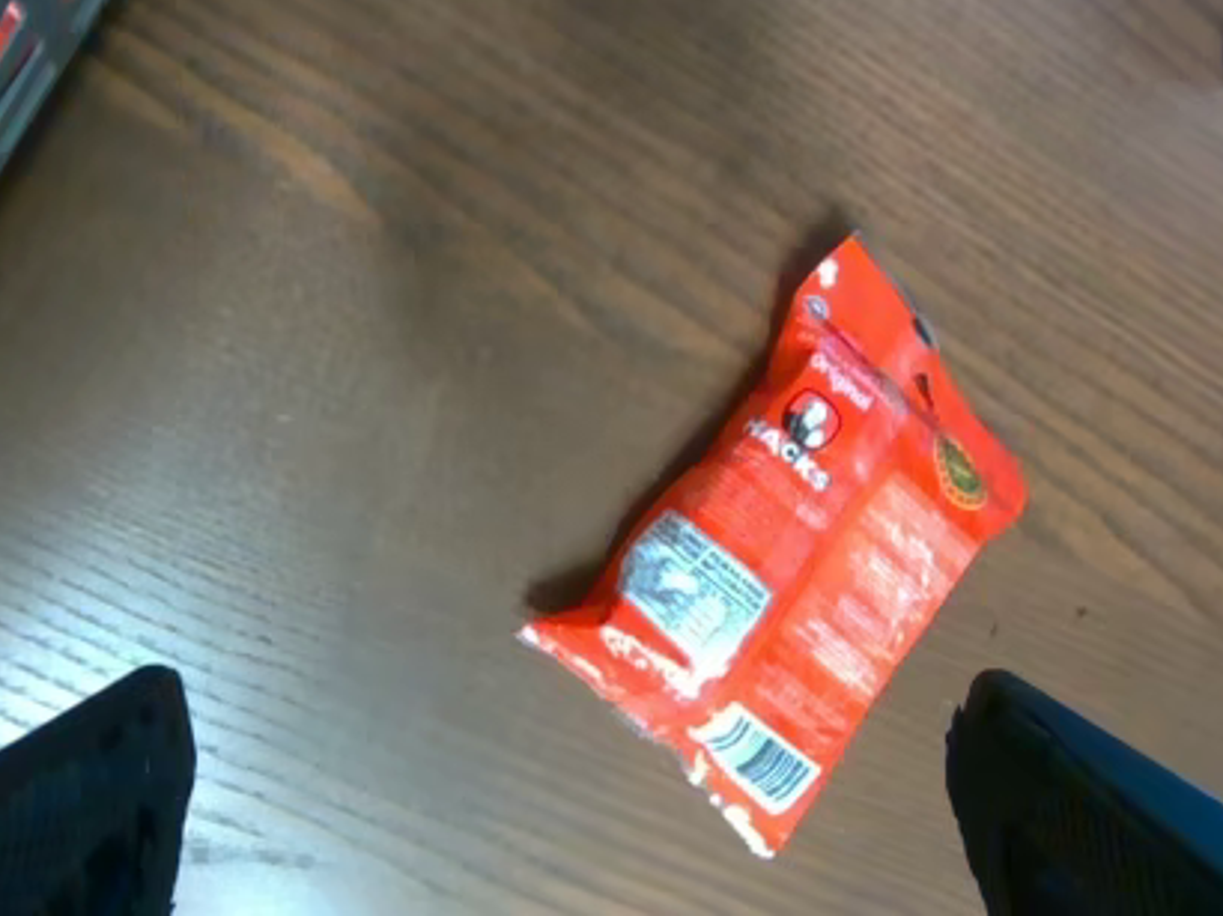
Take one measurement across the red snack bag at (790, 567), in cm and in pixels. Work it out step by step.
Real size ≈ 15.9 cm
Edge pixels: (652, 738), (947, 373)
Size in the image = √((947 - 652)² + (738 - 373)²) = 469 px
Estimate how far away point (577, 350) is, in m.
0.314
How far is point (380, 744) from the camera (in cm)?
29.7
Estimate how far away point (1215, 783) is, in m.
0.375
